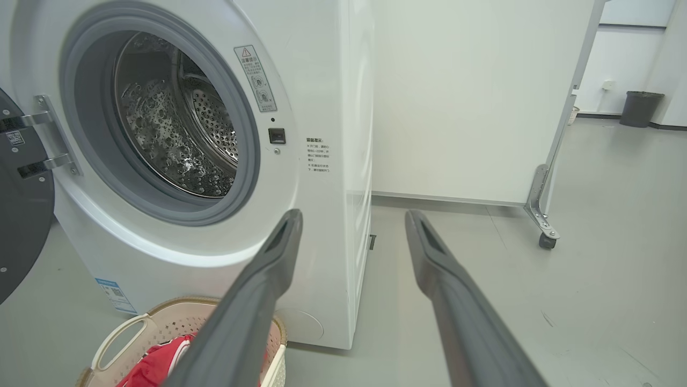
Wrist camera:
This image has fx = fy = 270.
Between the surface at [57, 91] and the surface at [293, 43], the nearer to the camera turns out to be the surface at [293, 43].
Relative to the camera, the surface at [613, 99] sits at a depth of 260.2 cm.
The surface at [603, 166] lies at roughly 146.6 cm from the camera.
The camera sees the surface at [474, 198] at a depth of 98.0 cm.
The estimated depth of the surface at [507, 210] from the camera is 106.6 cm.
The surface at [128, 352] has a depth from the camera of 44.5 cm.
